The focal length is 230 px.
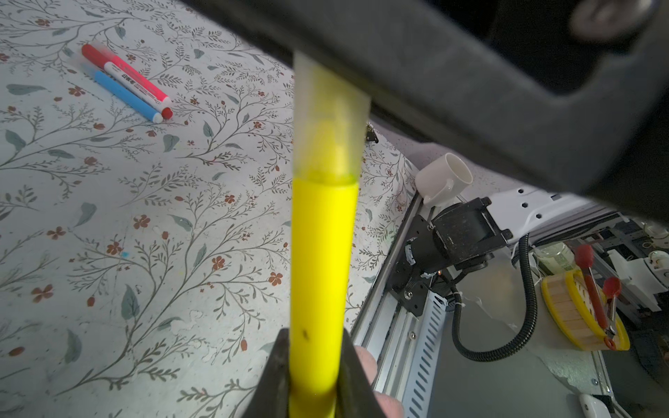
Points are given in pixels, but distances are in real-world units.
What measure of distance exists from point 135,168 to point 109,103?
0.355 feet

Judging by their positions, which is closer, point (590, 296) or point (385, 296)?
point (385, 296)

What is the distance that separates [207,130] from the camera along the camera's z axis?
375 mm

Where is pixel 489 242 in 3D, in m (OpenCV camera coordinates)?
(0.229, 0.045, 0.307)

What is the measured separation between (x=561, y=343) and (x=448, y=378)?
15.28 inches

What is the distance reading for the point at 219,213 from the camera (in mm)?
317

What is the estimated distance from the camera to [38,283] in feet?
0.687

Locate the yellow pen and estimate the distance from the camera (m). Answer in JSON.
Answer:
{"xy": [322, 253], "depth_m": 0.053}

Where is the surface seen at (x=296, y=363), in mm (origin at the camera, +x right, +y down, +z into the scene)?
(-5, 40, 64)

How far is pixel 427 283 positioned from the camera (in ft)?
1.347

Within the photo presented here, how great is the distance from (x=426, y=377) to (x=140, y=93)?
21.97 inches

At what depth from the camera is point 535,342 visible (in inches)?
18.85

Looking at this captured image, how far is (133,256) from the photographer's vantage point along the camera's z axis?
25.2 cm

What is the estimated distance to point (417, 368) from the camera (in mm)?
334

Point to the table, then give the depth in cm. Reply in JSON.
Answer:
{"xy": [108, 202], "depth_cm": 26.5}

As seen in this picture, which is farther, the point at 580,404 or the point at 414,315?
the point at 580,404

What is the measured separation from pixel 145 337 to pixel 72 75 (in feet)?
1.133

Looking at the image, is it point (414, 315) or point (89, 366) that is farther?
point (414, 315)

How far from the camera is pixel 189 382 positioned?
223mm
